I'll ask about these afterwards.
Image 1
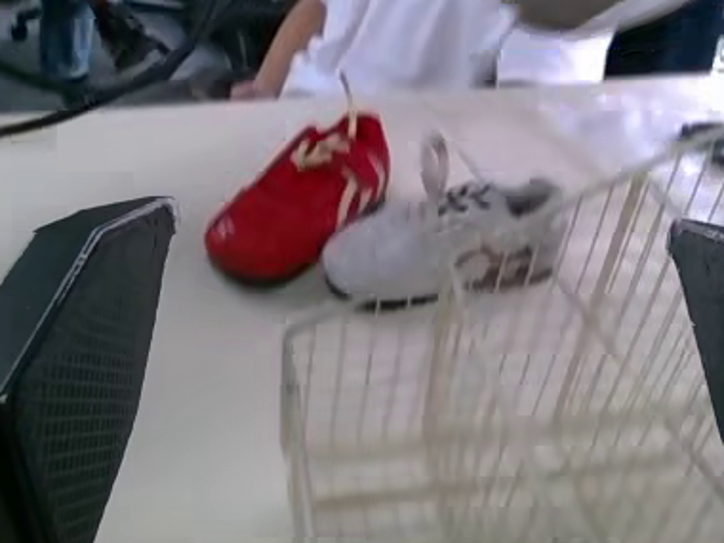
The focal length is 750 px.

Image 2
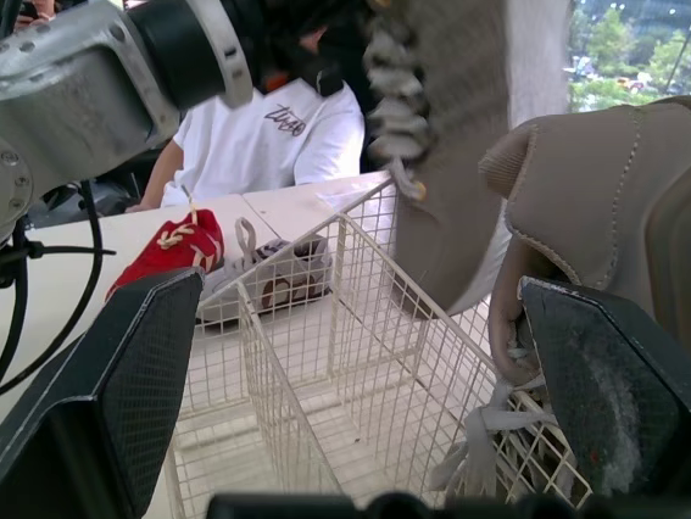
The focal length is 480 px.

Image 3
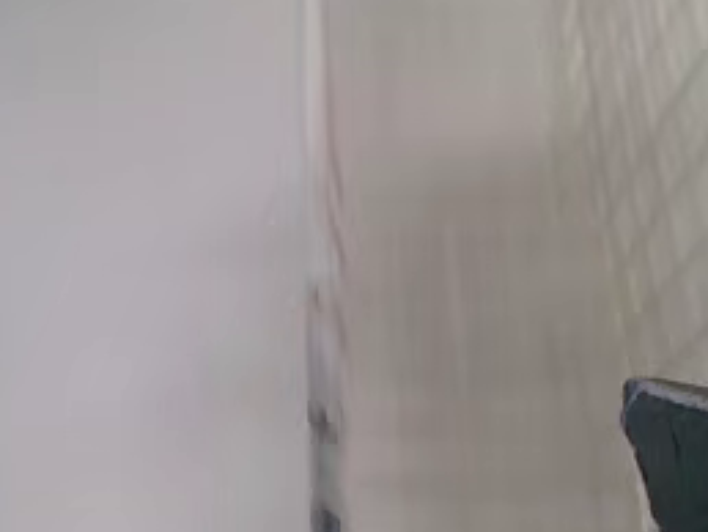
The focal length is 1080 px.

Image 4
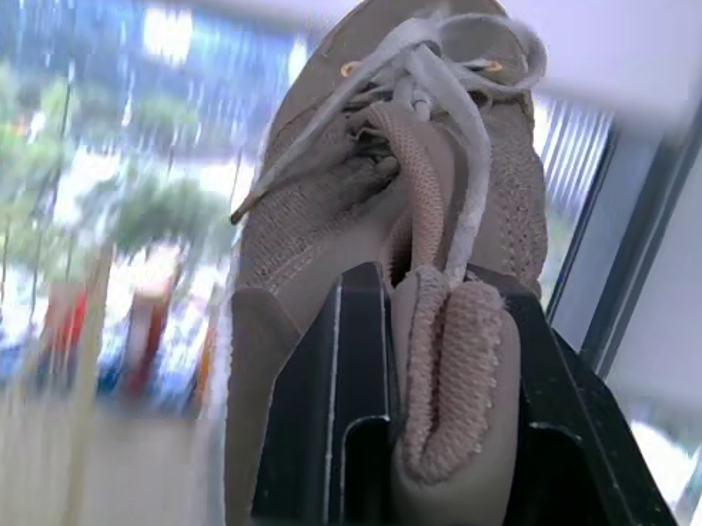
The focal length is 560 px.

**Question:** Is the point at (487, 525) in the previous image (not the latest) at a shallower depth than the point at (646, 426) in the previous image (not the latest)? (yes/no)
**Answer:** no

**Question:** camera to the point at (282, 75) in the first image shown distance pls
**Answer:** 107.0 centimetres

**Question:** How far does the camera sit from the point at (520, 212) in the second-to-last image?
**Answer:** 27.9 centimetres

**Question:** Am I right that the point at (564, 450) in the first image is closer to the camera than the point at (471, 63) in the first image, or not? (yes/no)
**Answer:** yes

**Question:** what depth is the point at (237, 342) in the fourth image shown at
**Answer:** 10.6 centimetres

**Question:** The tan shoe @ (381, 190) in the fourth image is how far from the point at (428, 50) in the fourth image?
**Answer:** 3.7 centimetres

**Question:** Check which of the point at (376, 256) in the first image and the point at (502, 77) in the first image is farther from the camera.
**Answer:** the point at (502, 77) in the first image

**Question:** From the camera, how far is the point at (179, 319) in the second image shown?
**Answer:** 8.6 centimetres

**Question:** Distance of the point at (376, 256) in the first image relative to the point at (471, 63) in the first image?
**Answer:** 56.2 centimetres

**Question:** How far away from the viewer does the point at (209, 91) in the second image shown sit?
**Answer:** 20.4 centimetres

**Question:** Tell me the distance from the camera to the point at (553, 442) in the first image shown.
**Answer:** 41.2 centimetres

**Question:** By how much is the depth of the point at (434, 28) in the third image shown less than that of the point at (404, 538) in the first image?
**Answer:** 6.2 centimetres

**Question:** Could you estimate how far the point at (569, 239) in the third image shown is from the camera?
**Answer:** 27.6 centimetres

